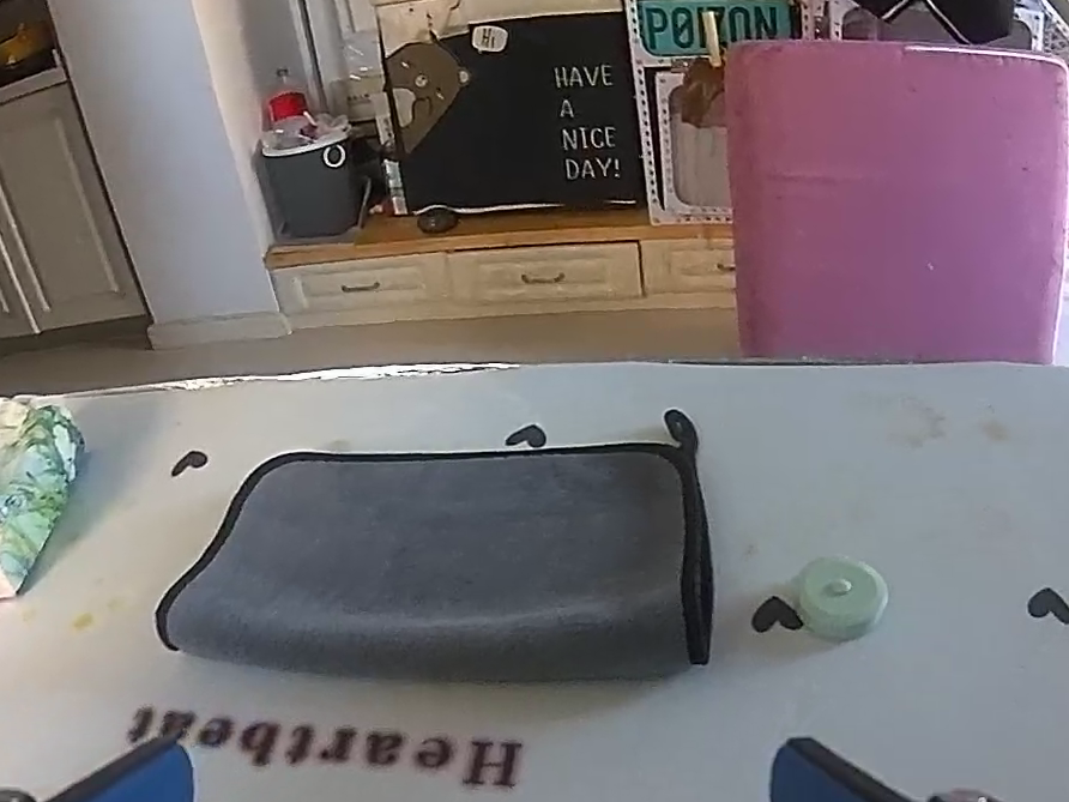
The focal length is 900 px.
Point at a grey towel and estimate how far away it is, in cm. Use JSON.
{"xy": [506, 566], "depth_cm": 49.4}
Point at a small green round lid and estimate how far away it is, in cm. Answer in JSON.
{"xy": [839, 594], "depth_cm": 43.3}
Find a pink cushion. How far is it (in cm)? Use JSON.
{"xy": [899, 182], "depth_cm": 157.0}
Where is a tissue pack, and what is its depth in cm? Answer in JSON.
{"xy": [0, 464], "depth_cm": 57.6}
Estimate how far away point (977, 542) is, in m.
0.459
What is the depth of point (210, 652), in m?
0.473
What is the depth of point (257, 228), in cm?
219.6
